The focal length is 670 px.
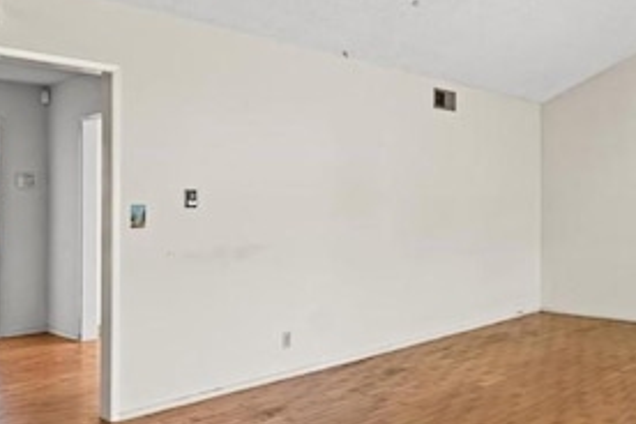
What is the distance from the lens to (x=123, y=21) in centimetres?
442

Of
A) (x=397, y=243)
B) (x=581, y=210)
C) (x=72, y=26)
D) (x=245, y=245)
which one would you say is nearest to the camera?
(x=72, y=26)

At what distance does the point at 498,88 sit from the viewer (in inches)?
286

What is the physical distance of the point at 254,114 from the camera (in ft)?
16.7

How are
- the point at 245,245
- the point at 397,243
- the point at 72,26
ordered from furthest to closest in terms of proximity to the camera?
1. the point at 397,243
2. the point at 245,245
3. the point at 72,26

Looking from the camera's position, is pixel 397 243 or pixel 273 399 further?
pixel 397 243

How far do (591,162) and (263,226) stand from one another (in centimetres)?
433

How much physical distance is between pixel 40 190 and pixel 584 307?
240 inches

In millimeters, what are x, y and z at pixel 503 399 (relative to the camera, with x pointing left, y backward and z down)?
(-1306, -4587, 1309)

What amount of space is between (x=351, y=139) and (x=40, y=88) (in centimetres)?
359

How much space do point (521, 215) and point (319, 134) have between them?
337 cm

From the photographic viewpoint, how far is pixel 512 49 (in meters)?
6.30

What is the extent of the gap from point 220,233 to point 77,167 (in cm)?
274

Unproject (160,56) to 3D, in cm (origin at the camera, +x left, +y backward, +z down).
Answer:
(99, -460, -102)

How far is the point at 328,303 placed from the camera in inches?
223

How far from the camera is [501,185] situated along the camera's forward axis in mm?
7483

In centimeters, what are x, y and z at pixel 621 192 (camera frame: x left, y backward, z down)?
(-346, -723, -22)

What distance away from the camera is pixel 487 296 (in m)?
7.33

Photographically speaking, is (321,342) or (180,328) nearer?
(180,328)

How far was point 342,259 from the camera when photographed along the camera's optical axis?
19.0ft

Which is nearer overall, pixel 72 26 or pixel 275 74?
pixel 72 26

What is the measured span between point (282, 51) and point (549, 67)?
327cm

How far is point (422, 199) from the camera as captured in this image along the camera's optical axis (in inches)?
258
